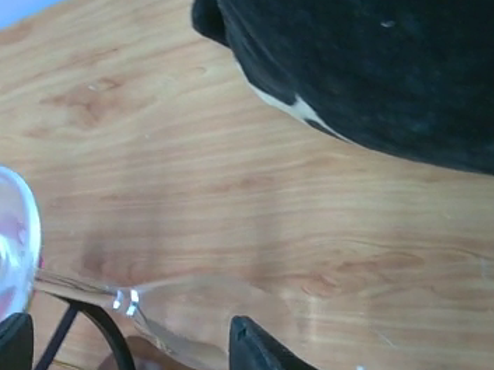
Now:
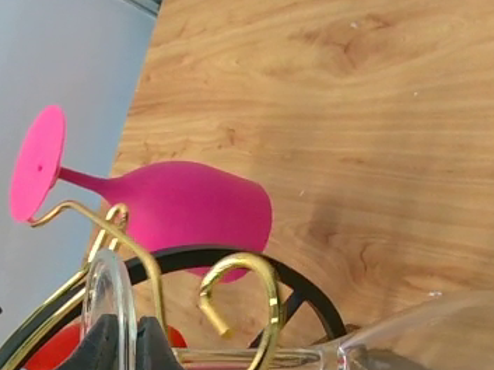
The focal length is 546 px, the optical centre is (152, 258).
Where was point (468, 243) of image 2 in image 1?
[204, 246]
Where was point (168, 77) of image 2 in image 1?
out of view
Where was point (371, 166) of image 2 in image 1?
[124, 199]
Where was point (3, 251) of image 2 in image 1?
out of view
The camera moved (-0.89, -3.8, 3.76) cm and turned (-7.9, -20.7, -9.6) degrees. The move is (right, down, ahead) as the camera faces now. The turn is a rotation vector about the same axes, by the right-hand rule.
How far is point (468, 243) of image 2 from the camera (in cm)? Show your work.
In image 1: (204, 246)
Lens distortion: small
Without the rotation = (204, 246) rotated by (7.9, 20.7, 9.6) degrees = (430, 192)
Shift in y = 192 − 243 = -51 px
Pixels from centre = 192 − 258 = -66 px
Depth = (focal length × move down − pixels from centre × move ahead) / shift = (546 × (-3.8) − (-66) × 3.76) / (-51) = (-2074.8 − (-248.16)) / (-51) = -1826.64 / (-51) = 35.8 cm
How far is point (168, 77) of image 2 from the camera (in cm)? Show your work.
In image 1: out of view, so can't triangulate
Estimated depth ≈ 77.8 cm
